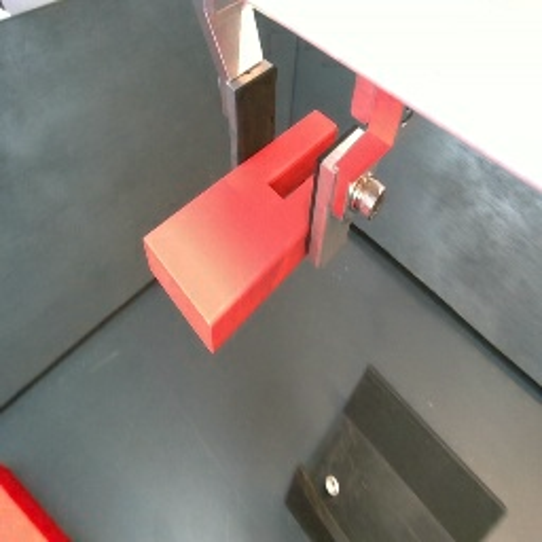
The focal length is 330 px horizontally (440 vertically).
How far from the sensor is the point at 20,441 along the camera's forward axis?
0.28m

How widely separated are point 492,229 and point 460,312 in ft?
0.23

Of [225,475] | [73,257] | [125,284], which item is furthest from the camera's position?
[125,284]

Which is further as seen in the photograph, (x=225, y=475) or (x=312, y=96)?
(x=312, y=96)

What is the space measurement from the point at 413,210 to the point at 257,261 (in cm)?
30.1

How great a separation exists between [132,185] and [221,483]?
229mm

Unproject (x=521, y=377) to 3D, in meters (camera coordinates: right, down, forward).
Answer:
(0.254, 0.078, 0.324)

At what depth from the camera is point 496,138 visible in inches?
2.51

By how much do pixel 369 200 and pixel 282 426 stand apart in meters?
0.22

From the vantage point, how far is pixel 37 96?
11.37 inches

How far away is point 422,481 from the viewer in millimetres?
263

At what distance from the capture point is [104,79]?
0.32 metres

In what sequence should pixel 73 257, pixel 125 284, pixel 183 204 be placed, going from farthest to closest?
pixel 183 204
pixel 125 284
pixel 73 257

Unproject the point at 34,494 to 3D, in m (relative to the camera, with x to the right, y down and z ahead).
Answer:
(-0.183, 0.132, 0.261)

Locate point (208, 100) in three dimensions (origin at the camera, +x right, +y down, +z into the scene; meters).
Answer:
(-0.064, -0.147, 0.375)

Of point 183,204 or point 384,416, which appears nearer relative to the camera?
point 384,416

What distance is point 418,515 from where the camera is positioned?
10.18 inches

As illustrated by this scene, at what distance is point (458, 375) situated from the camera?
0.32 m

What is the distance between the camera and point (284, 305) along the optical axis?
13.87 inches

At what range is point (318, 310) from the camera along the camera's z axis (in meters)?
0.35

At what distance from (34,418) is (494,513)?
373 mm

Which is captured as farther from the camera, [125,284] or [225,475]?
[125,284]

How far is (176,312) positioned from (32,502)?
0.530 ft
